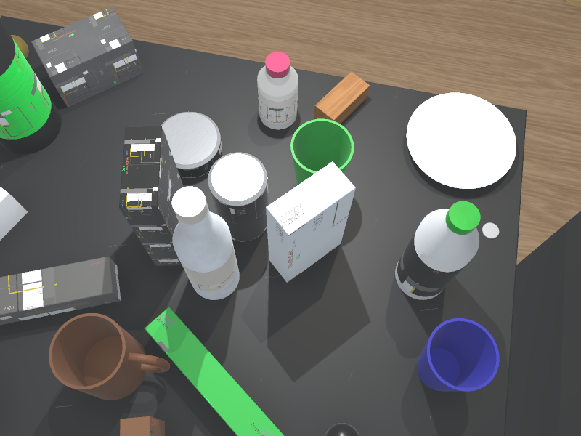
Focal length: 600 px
1. How far does the can at (240, 194) lie from the point of view of this shot? Answer in a sentence.
The estimated depth of the can at (240, 194) from the camera is 656 mm.
2. Give me the range from the camera to the mug at (98, 357). Answer in a sentence.
In camera coordinates, the mug at (98, 357) has a depth of 704 mm.
3. Distance of the box at (309, 221) from the lens? Answer in a sentence.
Measured from the camera, the box at (309, 221) is 596 mm away.
4. Tell me how far it is between the can at (240, 194) and the mug at (98, 357). Answer in a sentence.
In the real scene, the can at (240, 194) and the mug at (98, 357) are separated by 259 mm, point to point.
5. Let me know the depth of point (67, 17). Use a full sentence.
The distance from the camera to point (67, 17) comes out to 1684 mm.
6. Tell me the distance from the camera to the cup at (320, 147). Answer in a sentence.
The camera is separated from the cup at (320, 147) by 753 mm.
7. What's the camera's distance to point (110, 347)? Answer in a sentence.
From the viewpoint of this photo, point (110, 347) is 709 mm away.
